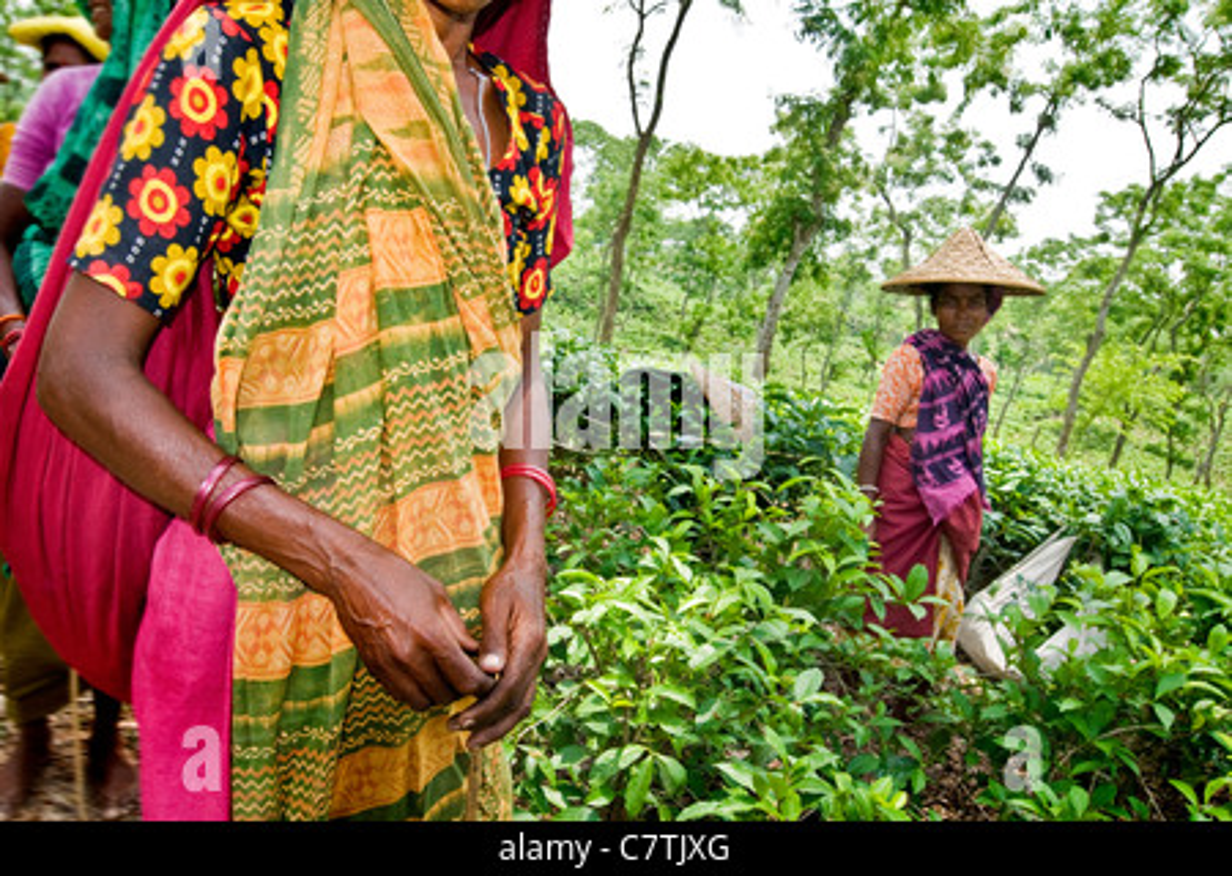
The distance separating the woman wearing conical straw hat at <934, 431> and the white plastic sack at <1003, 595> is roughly 3.1 feet.
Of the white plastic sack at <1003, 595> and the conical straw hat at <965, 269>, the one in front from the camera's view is the conical straw hat.
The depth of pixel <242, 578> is 2.9 feet.
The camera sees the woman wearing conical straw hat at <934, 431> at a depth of 7.8 feet.
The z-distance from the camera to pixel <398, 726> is 3.2 feet.
